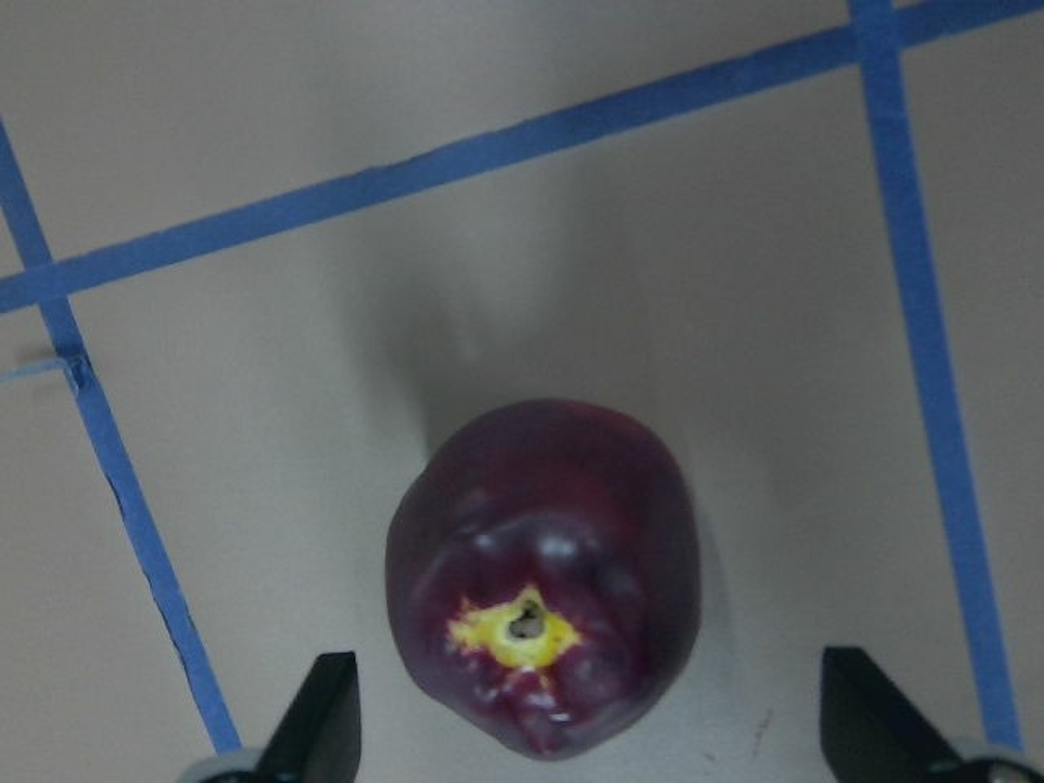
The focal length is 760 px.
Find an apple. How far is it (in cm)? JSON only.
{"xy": [548, 581], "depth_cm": 15.9}
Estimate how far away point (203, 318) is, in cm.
22.0
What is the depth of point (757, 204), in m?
0.201
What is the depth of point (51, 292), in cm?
22.0
